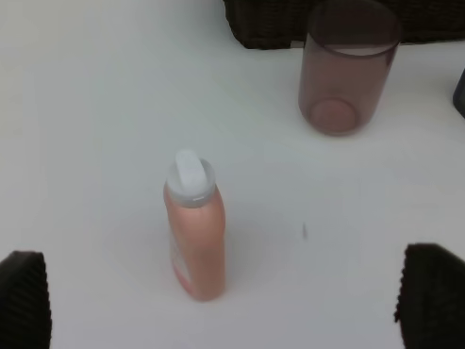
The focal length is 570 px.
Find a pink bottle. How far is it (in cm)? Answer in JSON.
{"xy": [195, 224], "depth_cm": 31.8}
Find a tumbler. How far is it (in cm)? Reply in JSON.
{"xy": [347, 65], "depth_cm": 40.4}
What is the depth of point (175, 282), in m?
0.392
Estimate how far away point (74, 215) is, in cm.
42.8
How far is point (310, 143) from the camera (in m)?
0.468
